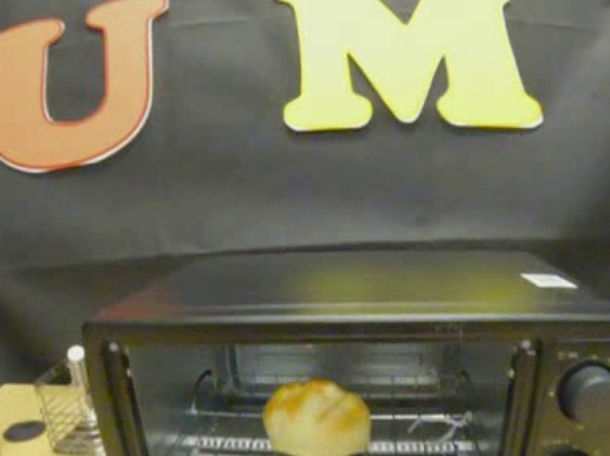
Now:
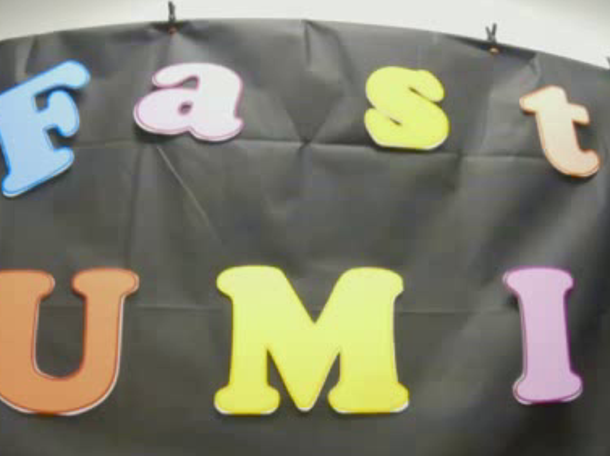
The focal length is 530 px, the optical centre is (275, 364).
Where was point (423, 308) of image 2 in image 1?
[539, 19]
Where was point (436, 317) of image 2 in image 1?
[558, 30]
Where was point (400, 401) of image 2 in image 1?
[532, 116]
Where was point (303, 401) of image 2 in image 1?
[404, 111]
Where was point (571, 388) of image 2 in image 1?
out of view
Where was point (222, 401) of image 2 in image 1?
[295, 115]
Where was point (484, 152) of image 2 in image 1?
out of view
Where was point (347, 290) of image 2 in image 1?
out of view
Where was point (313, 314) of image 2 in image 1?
[401, 16]
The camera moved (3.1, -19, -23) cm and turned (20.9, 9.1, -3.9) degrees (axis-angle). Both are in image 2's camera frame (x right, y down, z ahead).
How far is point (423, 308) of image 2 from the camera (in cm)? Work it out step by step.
Same point in image 1: (539, 19)
Lens distortion: too large to triangulate
Depth ≈ 98.9 cm
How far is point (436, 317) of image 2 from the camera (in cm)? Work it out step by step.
Same point in image 1: (558, 30)
Lens distortion: too large to triangulate
Depth ≈ 98.3 cm
